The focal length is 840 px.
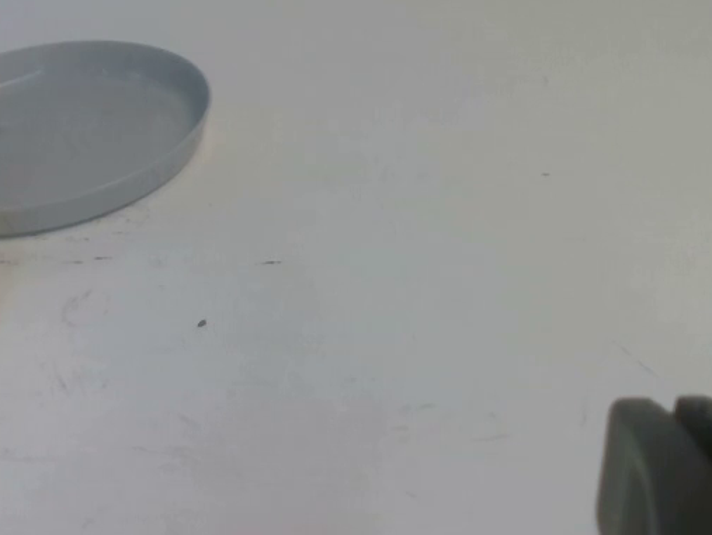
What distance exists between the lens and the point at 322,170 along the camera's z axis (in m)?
0.411

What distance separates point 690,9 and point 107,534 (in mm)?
469

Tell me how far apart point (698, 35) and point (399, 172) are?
0.745 feet

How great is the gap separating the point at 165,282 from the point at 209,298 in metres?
0.022

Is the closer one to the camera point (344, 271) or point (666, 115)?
point (344, 271)

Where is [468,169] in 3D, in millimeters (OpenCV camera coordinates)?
(54, -47, 409)

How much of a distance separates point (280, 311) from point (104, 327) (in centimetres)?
6.8

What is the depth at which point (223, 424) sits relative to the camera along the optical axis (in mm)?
289

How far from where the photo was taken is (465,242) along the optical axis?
365 millimetres

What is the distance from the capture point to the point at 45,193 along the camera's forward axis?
0.394 meters

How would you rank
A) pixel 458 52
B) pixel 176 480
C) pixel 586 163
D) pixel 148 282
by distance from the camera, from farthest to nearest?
pixel 458 52, pixel 586 163, pixel 148 282, pixel 176 480

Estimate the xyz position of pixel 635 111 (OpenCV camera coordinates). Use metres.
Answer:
(0.144, -0.080, 0.446)

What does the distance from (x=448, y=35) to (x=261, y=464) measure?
332 mm

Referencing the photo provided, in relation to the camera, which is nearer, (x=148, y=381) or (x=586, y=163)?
(x=148, y=381)

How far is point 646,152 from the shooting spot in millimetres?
416

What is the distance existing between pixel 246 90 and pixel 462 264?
7.32 inches

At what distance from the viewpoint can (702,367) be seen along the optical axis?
0.308 m

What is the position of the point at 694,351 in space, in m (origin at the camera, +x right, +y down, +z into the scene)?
(0.124, 0.031, 0.314)

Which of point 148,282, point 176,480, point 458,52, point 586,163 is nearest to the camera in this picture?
point 176,480

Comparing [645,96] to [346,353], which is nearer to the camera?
[346,353]

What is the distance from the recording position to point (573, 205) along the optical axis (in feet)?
1.262

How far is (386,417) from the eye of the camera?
0.291 metres

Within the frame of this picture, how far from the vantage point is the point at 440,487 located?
269 mm
